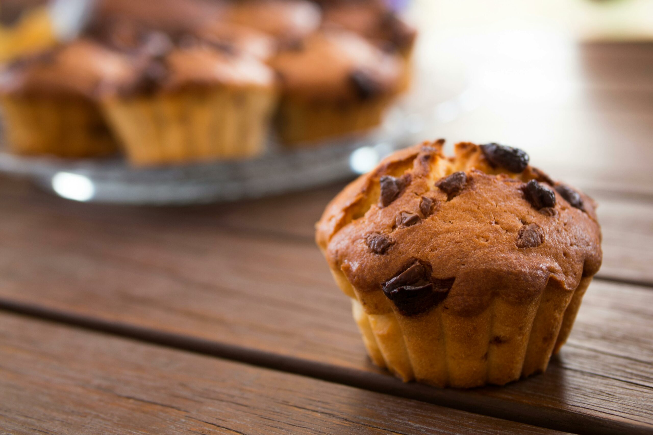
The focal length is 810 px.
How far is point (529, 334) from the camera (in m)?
0.206
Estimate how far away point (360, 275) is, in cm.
20.1
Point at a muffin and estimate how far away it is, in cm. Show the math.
Location: (461, 261)
Opposite edges: (318, 242), (588, 281)
Size in pixels = √((588 - 318)² + (281 - 242)²) = 273 px
Real size ≈ 6.9 cm
Depth = focal length × real size / size in pixels = 810 × 6.9 / 273 = 20.5 cm
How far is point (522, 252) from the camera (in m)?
0.197
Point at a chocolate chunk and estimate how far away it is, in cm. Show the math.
Location: (416, 290)
Opposite edges: (383, 293), (450, 287)
Size in pixels = √((450 - 383)² + (293 - 287)²) = 67 px
Real size ≈ 1.6 cm
Depth = focal length × real size / size in pixels = 810 × 1.6 / 67 = 19.3 cm
